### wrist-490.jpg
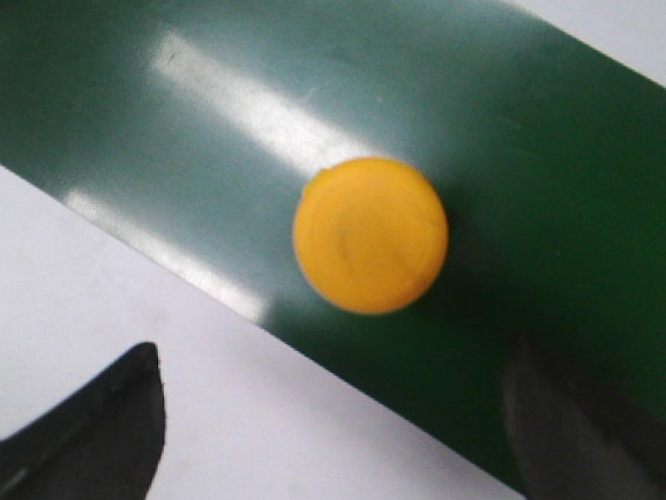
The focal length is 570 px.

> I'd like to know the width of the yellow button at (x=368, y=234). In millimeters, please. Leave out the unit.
44
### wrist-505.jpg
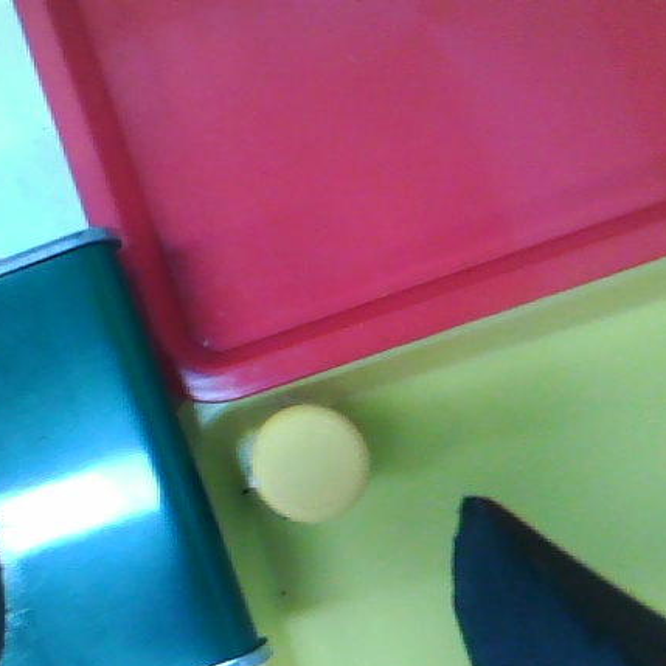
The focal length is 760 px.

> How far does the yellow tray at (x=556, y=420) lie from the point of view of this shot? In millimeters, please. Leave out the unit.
310
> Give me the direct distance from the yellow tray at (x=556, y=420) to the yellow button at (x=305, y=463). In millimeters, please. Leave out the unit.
128
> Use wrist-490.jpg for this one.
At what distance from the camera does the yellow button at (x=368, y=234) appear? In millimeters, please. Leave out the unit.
155
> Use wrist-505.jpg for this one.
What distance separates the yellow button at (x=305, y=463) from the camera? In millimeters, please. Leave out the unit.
242
